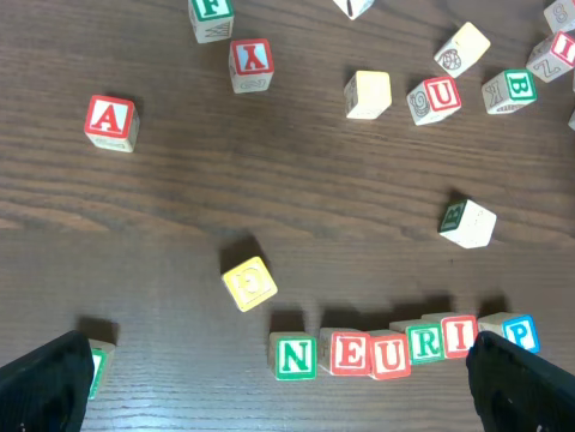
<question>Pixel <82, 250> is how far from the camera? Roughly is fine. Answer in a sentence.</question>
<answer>I'd estimate 11 in.</answer>
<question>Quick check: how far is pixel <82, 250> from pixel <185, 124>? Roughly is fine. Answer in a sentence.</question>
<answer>My estimate is 5 in.</answer>
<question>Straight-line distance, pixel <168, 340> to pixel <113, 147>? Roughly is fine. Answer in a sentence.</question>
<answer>They're about 6 in apart.</answer>
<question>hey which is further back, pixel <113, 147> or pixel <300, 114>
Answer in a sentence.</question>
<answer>Pixel <300, 114> is more distant.</answer>
